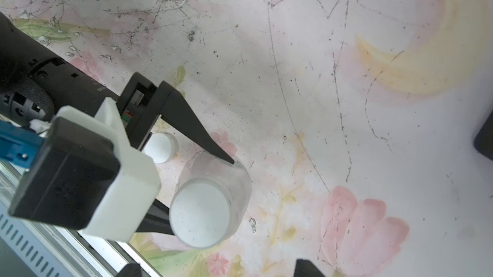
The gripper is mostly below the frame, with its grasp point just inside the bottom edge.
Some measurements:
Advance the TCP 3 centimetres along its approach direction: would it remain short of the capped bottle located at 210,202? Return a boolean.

True

